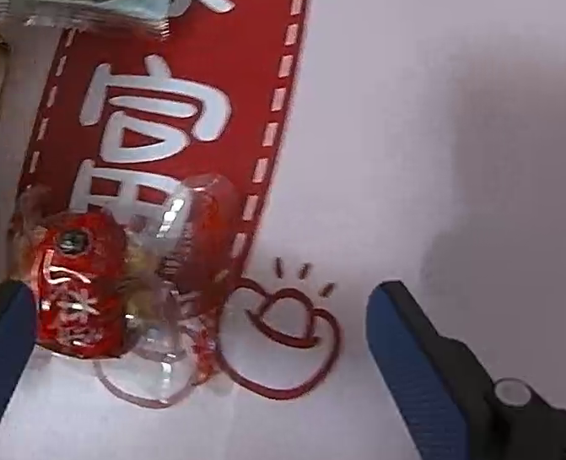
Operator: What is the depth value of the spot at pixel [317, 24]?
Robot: around 18.1 cm
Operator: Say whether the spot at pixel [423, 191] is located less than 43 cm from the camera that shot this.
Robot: yes
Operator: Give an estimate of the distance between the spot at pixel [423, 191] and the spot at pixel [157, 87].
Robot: around 10.2 cm
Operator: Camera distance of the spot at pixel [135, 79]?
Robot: around 17.9 cm
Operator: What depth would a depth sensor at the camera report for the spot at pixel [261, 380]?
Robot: around 16.6 cm
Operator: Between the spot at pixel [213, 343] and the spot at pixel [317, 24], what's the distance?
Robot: around 12.0 cm
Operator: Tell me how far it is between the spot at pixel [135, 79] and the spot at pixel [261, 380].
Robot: around 11.6 cm
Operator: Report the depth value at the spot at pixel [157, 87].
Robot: around 17.8 cm
